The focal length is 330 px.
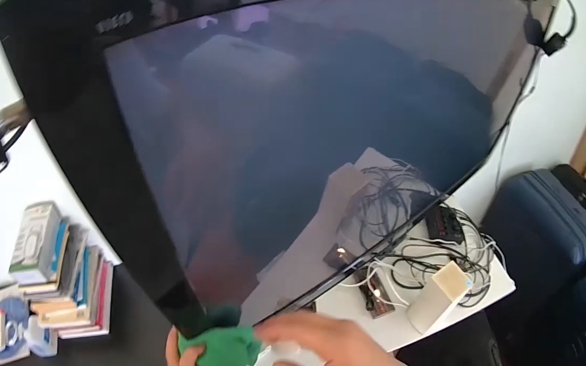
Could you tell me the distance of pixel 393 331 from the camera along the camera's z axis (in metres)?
0.71

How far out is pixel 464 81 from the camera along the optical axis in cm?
161.7

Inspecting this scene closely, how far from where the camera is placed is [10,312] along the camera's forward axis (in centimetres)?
68.2

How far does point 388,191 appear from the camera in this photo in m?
0.98

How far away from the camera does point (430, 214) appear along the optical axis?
0.91 meters

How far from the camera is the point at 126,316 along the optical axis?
1.32m

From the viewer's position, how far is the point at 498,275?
2.563ft

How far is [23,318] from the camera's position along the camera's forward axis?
0.68m

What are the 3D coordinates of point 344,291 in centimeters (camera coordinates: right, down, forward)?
(12.9, 26.6, 76.5)

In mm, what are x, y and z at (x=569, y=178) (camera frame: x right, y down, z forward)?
(1501, -54, 1286)

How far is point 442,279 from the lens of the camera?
1.933ft

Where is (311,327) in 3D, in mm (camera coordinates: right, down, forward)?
(18, 126, 265)
